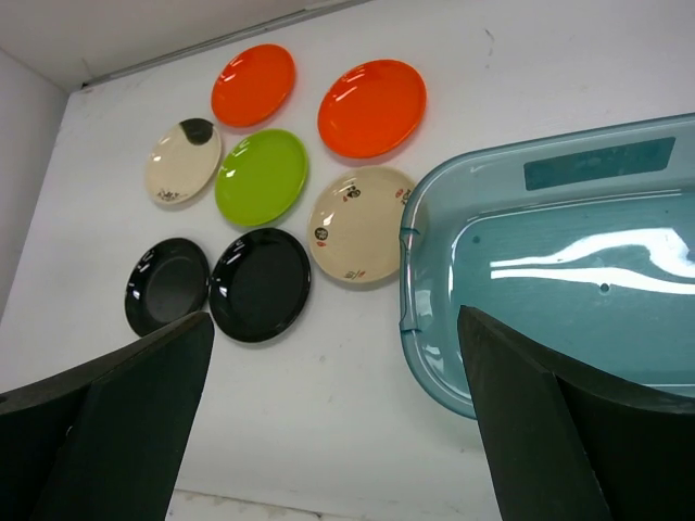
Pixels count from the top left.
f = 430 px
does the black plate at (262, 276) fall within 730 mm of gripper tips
Yes.
